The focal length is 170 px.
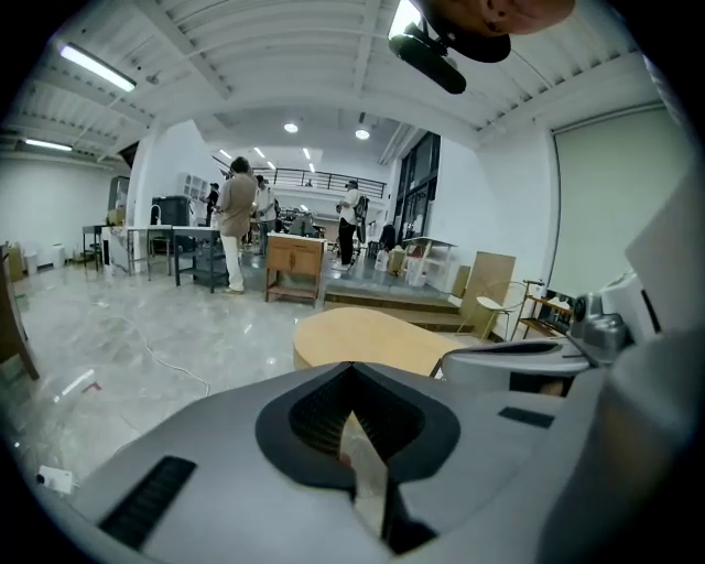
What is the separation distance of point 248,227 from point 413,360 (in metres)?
2.12

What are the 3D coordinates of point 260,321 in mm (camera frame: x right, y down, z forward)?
(-808, 364, 1368)

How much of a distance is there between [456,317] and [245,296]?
8.671 feet

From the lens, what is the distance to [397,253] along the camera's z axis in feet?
11.13

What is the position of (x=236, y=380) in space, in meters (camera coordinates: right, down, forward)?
(-0.616, 0.540, 0.713)

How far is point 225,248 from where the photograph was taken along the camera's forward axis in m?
1.61

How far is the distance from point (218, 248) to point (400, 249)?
326.7 centimetres

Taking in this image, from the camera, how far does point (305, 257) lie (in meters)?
1.69

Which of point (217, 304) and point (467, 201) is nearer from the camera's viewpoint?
point (217, 304)

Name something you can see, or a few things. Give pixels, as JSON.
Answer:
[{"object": "white ceiling", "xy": [331, 76]}]

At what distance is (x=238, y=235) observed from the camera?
65.21 inches

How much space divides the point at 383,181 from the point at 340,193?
5.532 ft

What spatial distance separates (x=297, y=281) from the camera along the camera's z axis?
208.3 cm

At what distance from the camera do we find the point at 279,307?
1.70m

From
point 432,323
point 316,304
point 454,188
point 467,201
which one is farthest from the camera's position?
point 454,188

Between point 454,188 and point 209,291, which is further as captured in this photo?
point 454,188

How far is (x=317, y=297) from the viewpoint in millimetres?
2131

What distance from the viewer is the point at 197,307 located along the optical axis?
129.6cm
